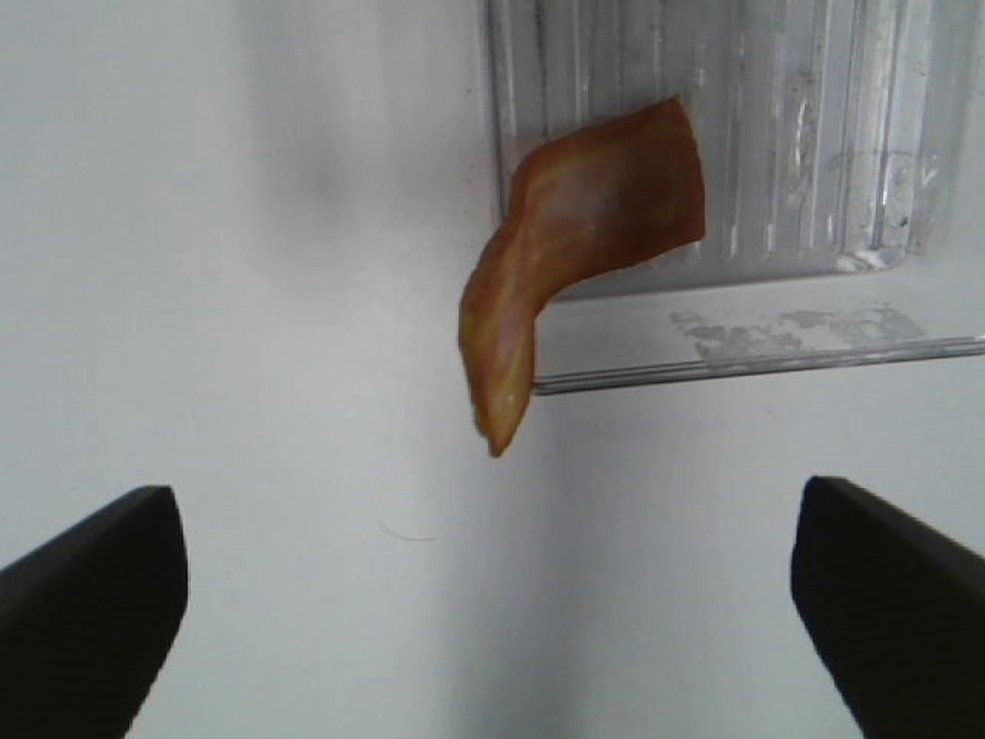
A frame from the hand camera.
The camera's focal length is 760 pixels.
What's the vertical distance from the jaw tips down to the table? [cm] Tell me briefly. I'd estimate 12.2 cm.
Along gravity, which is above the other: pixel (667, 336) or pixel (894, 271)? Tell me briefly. It's pixel (667, 336).
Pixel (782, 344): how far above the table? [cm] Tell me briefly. Its height is 3.9 cm.
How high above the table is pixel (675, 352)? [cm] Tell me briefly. It's 3.7 cm up.
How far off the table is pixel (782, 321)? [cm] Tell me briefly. Its height is 2.5 cm.
